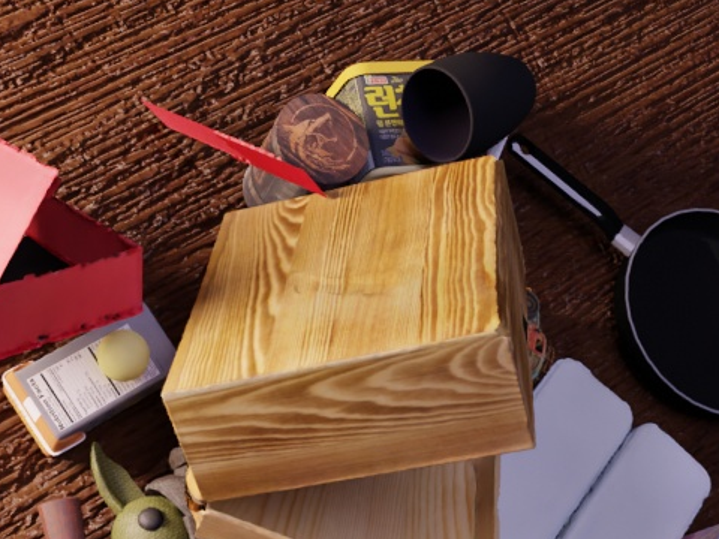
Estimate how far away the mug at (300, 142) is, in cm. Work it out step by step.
Opposite edges: (245, 170), (369, 169)
Real span ≈ 10.5 cm
Apparent span = √((369 − 245)² + (170 − 169)²) = 124 px
Focal length ≈ 1370 px
Depth = focal length × real span / apparent span = 1370 × 10.5 / 124 = 116.0 cm
